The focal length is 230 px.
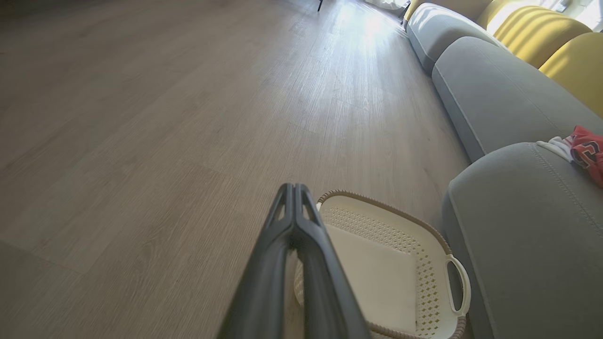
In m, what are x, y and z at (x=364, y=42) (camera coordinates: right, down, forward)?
(0.530, -0.992, 1.874)

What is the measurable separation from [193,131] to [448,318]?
2.481 ft

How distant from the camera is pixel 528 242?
424 mm

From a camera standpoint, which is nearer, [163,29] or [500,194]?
[500,194]

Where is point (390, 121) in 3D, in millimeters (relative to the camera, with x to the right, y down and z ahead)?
(432, -197, 1090)

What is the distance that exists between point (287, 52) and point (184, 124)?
2.693 feet

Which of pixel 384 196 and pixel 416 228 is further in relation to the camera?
pixel 384 196

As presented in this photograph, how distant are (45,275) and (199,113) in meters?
0.536

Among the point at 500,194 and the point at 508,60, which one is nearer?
the point at 500,194

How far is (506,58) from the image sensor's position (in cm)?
111.5

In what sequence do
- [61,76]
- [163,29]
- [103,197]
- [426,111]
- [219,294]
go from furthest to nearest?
1. [426,111]
2. [163,29]
3. [61,76]
4. [103,197]
5. [219,294]

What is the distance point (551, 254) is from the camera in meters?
0.382

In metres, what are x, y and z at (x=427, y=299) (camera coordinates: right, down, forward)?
(0.261, 0.281, 0.462)

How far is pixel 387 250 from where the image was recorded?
0.540 metres

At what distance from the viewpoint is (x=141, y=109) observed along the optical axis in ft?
2.292

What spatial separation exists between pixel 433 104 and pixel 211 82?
1.262 m

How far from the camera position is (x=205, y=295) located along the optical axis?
0.431 meters

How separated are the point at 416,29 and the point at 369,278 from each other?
7.866ft

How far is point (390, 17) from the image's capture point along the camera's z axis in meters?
3.025

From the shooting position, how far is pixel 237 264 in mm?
481

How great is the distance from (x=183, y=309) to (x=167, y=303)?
32 mm

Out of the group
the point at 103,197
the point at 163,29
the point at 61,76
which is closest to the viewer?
the point at 103,197

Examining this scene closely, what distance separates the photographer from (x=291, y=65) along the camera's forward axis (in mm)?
1190
